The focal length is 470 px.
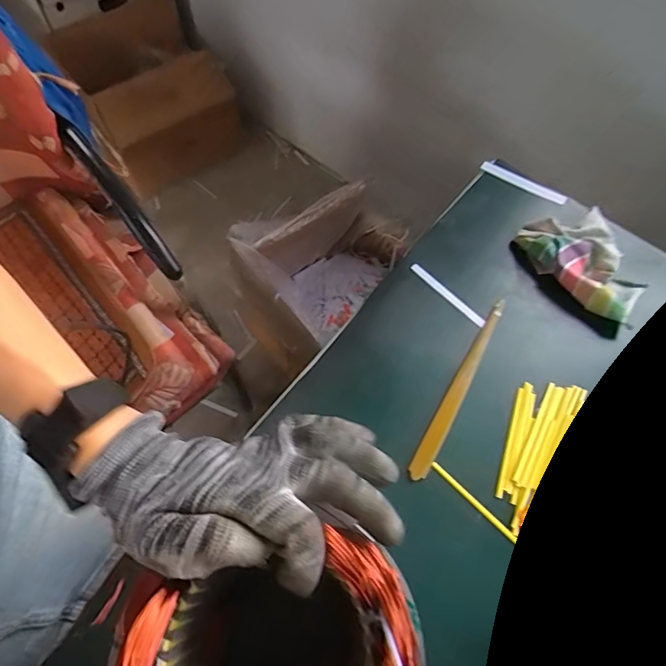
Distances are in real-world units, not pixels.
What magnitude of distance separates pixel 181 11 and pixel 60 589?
1.476 meters

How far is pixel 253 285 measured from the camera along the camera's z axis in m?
0.875

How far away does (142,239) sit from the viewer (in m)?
0.652

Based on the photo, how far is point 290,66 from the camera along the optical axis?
1.355 m

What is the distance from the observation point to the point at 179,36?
1.358m

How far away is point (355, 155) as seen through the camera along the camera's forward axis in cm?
145.6

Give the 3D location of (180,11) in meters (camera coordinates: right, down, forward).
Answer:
(-0.435, -0.917, 1.330)

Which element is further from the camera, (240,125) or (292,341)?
(240,125)

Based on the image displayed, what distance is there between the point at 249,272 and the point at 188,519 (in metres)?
0.691

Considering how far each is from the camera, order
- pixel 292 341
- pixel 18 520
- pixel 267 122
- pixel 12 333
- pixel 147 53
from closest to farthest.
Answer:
pixel 12 333
pixel 18 520
pixel 292 341
pixel 147 53
pixel 267 122

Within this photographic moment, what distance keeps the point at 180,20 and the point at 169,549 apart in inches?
60.94

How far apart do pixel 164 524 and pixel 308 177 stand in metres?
1.471

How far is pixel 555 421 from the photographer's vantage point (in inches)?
17.67

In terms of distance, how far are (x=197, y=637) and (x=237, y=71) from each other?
4.905 ft

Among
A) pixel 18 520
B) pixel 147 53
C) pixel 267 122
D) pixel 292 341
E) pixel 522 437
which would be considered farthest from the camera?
pixel 267 122

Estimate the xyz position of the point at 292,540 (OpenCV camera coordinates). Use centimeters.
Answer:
(-1.9, 9.5, 21.3)

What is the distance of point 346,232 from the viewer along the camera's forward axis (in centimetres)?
115.3

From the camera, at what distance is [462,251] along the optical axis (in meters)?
0.555

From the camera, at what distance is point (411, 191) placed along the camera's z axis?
1398mm

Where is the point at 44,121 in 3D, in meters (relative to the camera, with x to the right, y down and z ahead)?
(-0.386, -0.283, 0.625)

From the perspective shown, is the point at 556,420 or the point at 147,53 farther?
the point at 147,53

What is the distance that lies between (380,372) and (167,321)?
39.2 centimetres

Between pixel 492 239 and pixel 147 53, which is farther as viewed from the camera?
pixel 147 53
